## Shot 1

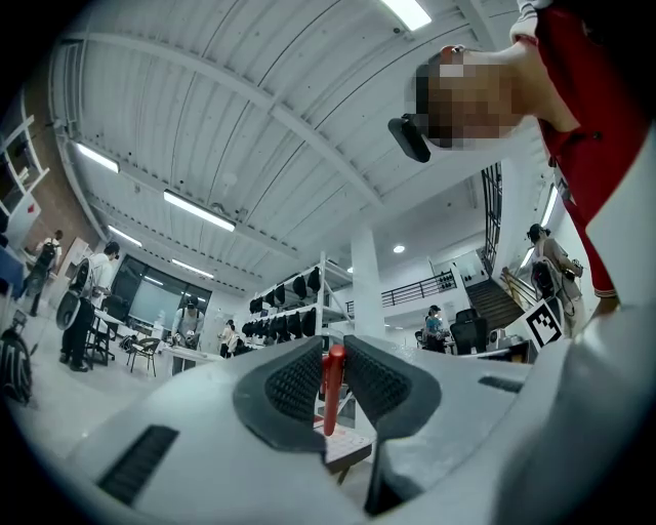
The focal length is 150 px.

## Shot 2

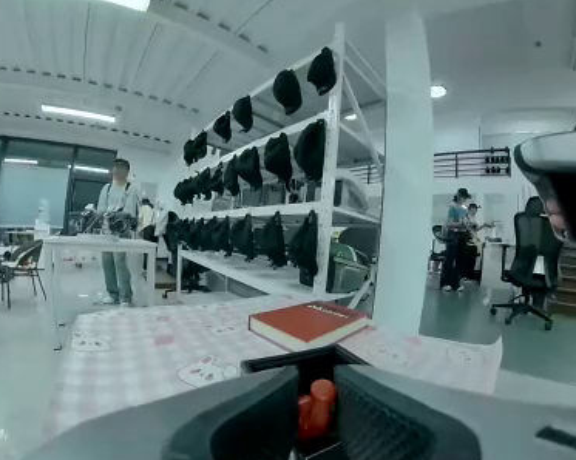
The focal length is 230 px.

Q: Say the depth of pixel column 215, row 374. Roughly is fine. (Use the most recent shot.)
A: I'd estimate 0.3 meters.
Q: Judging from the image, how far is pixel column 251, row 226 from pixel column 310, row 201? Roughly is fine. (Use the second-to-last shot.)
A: Straight line: 1.2 meters.
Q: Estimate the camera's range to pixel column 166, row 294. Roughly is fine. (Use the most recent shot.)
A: Roughly 2.8 meters.
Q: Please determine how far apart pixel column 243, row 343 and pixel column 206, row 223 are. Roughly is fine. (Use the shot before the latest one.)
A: approx 2.4 meters
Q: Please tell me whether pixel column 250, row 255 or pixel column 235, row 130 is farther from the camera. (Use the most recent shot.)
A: Pixel column 235, row 130, by depth.
